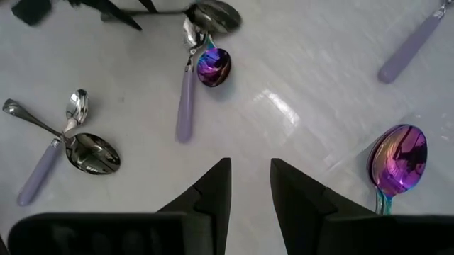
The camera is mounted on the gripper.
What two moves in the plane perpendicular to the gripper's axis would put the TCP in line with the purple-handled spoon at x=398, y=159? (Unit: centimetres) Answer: 14.2cm to the right; 4.3cm down.
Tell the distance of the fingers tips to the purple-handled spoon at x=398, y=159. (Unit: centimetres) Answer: 17.3cm.
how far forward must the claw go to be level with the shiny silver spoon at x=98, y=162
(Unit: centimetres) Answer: 14.8cm.
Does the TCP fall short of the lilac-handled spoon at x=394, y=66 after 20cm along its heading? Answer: No.
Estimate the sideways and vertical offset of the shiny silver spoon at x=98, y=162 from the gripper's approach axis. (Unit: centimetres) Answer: 17.1cm to the left; 7.9cm down.
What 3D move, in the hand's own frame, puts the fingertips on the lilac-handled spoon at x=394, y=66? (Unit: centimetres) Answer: 16.7cm to the right; 3.3cm up; 15.9cm forward.
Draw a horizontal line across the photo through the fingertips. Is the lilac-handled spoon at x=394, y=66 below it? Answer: No.
